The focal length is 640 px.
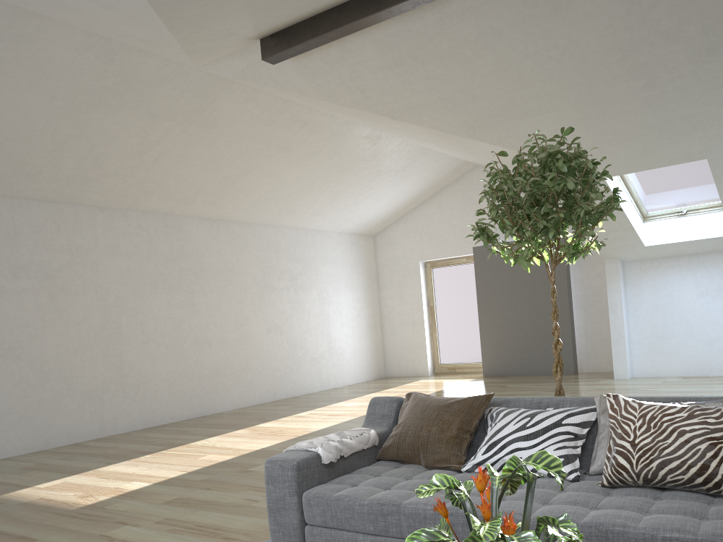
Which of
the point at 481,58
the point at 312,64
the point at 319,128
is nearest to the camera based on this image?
the point at 481,58

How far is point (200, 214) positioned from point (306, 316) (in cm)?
258

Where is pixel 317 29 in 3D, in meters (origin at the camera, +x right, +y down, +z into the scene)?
(-0.35, -1.97, 5.50)

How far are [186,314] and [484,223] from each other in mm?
6375

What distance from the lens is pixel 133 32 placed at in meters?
4.98

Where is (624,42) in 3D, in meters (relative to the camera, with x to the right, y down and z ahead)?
(2.14, -1.86, 5.26)

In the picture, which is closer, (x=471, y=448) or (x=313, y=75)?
(x=471, y=448)

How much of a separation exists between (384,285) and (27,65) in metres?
7.74

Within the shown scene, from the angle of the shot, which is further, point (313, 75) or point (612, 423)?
point (313, 75)

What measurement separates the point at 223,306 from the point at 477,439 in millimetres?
6916

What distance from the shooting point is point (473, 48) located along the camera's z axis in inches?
222

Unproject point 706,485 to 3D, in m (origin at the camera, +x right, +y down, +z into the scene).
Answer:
(1.18, 0.73, 2.07)

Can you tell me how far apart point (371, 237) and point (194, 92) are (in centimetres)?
614

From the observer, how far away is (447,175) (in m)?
11.3

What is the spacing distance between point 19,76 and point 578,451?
5.53 metres

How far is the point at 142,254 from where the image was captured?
27.8 ft

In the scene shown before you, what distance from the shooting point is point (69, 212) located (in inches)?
307

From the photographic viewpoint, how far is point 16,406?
7.00 m

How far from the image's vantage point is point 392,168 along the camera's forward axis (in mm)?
10153

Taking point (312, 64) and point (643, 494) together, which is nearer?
point (643, 494)

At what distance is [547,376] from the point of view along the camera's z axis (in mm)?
10010

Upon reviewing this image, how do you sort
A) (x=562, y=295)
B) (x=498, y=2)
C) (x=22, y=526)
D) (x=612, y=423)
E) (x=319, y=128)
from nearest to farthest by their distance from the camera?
(x=612, y=423)
(x=22, y=526)
(x=498, y=2)
(x=319, y=128)
(x=562, y=295)

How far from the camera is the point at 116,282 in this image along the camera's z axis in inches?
320
